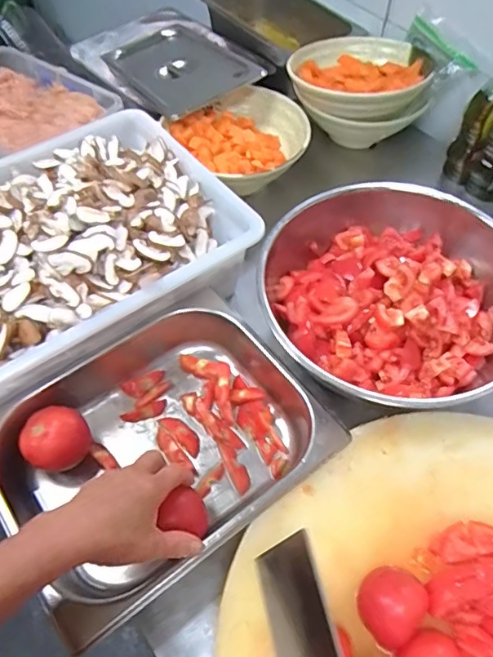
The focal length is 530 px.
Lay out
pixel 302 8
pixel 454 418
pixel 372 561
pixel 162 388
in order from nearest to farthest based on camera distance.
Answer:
pixel 372 561
pixel 454 418
pixel 162 388
pixel 302 8

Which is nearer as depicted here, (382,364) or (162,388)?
(382,364)

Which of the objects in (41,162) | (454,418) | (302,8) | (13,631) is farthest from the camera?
(13,631)

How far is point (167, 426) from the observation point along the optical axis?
0.616m

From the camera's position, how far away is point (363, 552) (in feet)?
1.587

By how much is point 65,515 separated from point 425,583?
31.4cm

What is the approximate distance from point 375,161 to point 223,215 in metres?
0.385

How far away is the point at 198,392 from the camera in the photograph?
25.19 inches

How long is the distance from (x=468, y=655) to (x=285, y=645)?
145 mm

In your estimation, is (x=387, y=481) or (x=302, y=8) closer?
(x=387, y=481)

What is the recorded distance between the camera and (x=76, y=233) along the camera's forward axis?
59.6 centimetres

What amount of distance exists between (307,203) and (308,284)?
4.17 inches

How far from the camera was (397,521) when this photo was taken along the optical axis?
49.7 centimetres

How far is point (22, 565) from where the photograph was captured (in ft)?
1.268

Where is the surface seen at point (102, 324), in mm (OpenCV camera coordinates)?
(-155, -4, 567)

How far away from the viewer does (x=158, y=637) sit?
0.496m

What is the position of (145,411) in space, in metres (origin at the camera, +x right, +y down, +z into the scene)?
(-0.121, 0.100, 0.629)

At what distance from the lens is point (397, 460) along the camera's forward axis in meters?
0.528

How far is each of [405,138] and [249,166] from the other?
11.86 inches

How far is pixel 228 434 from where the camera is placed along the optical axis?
23.87 inches

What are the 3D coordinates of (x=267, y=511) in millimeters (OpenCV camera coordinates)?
(20, 176, 501)

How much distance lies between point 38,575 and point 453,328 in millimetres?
475
